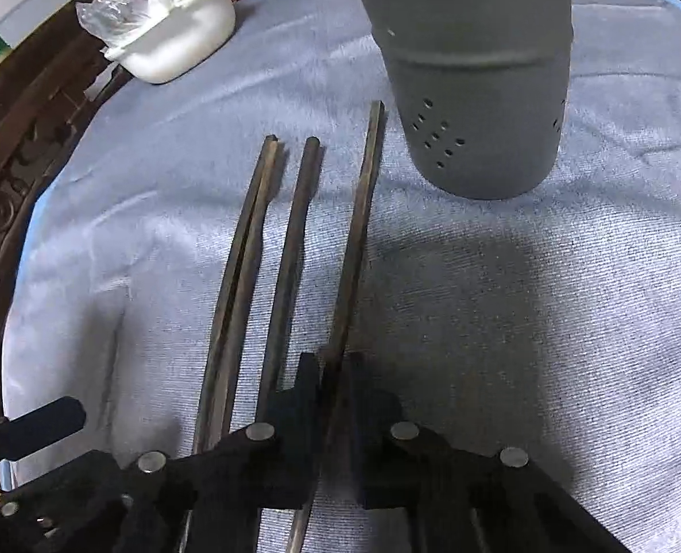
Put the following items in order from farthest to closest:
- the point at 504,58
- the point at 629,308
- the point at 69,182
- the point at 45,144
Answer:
the point at 45,144 > the point at 69,182 > the point at 629,308 > the point at 504,58

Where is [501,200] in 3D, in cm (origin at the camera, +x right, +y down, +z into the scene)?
(6.9, -3.2, 13.7)

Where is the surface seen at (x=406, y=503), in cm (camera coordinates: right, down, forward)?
(1.5, 5.1, 6.7)

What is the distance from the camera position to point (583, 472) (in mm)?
84

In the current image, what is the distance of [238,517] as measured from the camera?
0.053 m

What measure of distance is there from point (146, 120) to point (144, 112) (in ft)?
0.097

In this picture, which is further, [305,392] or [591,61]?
[591,61]

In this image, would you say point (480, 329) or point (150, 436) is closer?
point (480, 329)

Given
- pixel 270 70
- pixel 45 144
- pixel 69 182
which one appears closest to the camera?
pixel 270 70

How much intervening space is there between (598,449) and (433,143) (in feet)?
0.422

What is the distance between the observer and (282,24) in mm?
310

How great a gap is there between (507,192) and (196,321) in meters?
0.155

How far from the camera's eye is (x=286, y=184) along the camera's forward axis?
184 millimetres

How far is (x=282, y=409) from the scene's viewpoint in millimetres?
93

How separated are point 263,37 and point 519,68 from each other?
0.329 m

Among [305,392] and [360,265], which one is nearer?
[305,392]

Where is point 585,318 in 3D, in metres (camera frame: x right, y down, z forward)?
(0.090, 0.016, 0.106)

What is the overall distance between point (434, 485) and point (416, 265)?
9.1 centimetres

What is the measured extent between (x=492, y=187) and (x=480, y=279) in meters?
0.039

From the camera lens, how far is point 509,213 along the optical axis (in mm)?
134

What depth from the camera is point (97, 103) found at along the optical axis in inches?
17.26

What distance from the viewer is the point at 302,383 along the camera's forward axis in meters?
0.105

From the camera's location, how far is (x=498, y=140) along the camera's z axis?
0.109 metres
